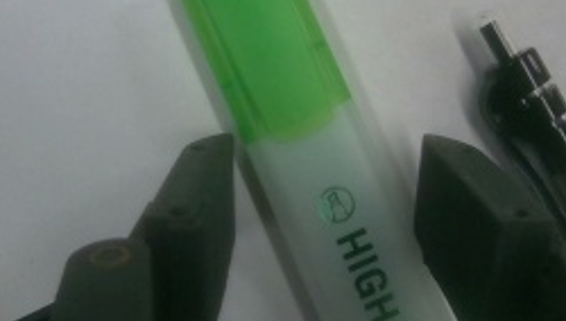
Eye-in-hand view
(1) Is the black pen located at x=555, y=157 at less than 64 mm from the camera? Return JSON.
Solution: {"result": false}
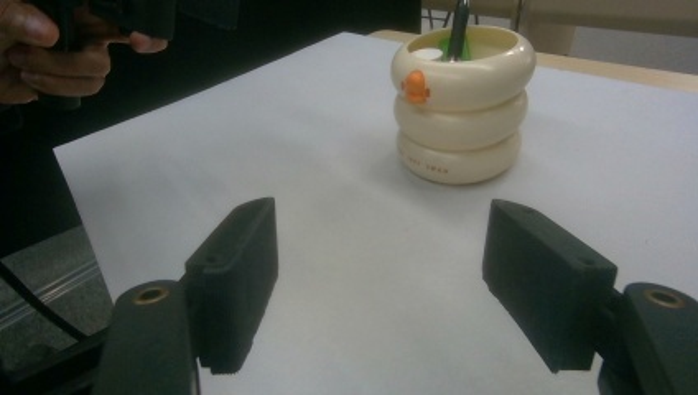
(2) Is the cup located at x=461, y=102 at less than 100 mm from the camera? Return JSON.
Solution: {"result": false}
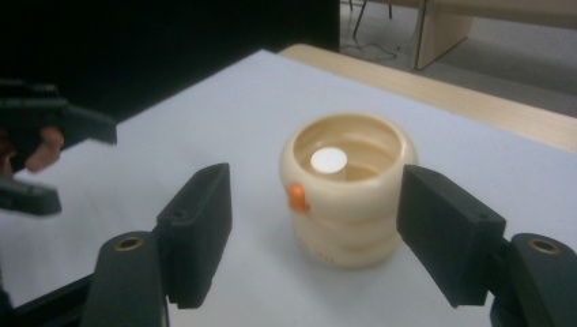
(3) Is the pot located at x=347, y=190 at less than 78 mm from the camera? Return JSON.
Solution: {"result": false}
